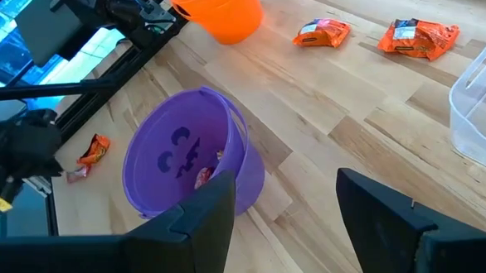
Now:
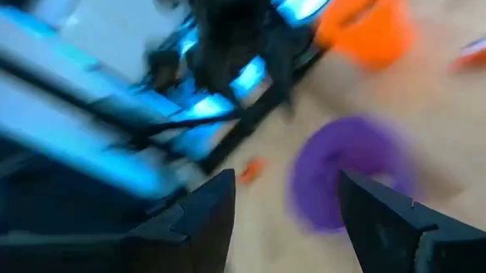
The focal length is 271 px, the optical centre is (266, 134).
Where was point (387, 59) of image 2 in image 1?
[240, 33]
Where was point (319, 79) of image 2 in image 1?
[177, 48]
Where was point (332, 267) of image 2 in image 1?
hidden
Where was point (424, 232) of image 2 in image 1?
on the gripper
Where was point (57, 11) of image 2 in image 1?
out of view
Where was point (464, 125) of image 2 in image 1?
[295, 97]
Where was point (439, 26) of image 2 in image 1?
[284, 8]
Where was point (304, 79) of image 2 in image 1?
[161, 47]
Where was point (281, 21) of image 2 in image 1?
out of view
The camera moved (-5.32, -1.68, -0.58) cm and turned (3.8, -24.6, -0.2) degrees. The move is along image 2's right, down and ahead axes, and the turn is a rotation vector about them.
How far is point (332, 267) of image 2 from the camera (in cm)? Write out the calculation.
Same point in image 1: hidden, so can't triangulate
Depth by eye ≈ 37.3 cm
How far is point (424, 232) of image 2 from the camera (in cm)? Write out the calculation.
Same point in image 1: it moves with the camera, so can't triangulate
Depth by eye ≈ 5.9 cm
